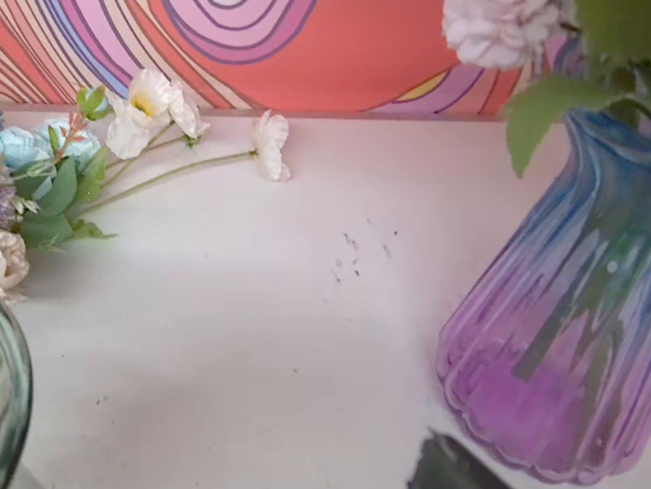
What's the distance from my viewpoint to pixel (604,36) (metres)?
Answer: 0.16 metres
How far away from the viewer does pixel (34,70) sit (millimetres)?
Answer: 562 millimetres
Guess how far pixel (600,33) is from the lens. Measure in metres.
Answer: 0.16 metres
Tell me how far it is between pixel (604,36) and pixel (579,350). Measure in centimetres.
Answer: 21 centimetres
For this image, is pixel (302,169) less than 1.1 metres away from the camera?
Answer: Yes
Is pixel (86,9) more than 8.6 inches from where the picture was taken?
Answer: Yes
